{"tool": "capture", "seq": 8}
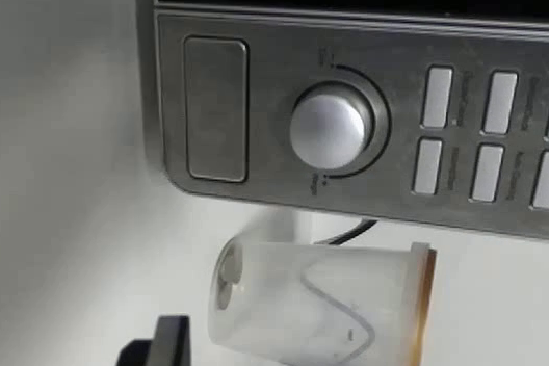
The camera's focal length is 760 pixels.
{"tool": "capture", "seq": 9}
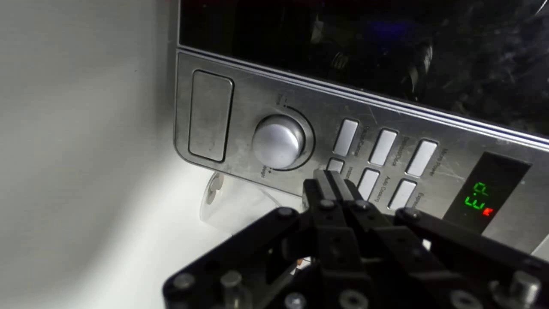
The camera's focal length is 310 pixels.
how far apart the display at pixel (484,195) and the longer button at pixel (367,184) about 6.2 centimeters
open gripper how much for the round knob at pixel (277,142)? about 2.9 centimeters
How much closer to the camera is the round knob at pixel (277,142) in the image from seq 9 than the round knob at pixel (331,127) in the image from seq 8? 9.1 centimeters
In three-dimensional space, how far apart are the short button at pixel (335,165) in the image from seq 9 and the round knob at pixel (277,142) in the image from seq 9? about 3.7 centimeters
